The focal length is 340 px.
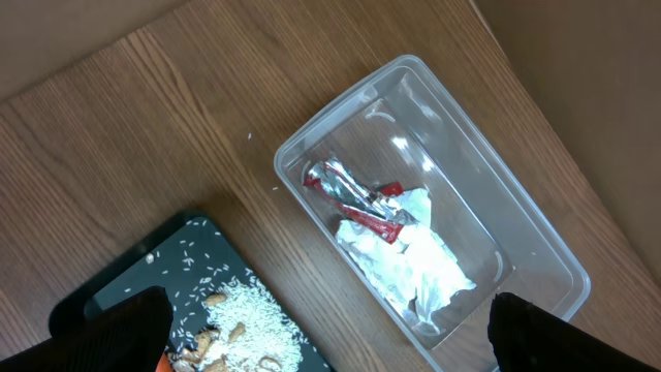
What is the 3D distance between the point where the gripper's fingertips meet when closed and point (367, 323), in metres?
0.345

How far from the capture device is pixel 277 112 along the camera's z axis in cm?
41.5

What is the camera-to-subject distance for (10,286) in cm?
35.9

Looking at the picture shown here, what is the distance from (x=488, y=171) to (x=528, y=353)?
307 millimetres

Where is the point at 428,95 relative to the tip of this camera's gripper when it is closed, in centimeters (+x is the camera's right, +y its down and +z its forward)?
(10.1, -13.0, 25.7)

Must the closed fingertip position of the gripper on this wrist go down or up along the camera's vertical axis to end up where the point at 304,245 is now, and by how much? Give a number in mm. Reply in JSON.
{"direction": "down", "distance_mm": 37}

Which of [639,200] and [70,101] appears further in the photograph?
[639,200]

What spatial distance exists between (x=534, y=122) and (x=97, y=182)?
564 millimetres

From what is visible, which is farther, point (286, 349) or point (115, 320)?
point (286, 349)

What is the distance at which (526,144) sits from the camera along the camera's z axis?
46.1 centimetres

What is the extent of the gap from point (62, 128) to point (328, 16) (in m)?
0.346

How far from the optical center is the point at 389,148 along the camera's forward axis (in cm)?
43.1

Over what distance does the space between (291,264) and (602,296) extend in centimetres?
43.3

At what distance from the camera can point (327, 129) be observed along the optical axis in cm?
37.8

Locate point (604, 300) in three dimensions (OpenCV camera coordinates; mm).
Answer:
(378, 157, 461)

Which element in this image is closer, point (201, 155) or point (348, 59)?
point (201, 155)

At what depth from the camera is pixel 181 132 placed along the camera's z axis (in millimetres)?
397

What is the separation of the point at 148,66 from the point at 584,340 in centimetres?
46.2

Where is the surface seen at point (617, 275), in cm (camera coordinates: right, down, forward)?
(40.0, 12.4, 46.7)

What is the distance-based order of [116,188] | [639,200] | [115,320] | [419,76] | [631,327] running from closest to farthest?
[115,320] < [419,76] < [116,188] < [639,200] < [631,327]

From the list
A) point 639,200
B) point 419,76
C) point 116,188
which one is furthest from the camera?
point 639,200

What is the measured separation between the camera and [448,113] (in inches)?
13.64

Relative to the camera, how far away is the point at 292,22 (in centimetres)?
42.7

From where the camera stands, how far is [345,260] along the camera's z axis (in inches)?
16.23

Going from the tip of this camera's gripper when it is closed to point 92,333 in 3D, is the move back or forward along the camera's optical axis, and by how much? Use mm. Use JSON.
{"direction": "back", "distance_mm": 29}

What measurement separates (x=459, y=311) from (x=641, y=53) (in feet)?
1.125

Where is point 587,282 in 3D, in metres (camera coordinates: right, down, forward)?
(0.263, 0.098, 0.342)
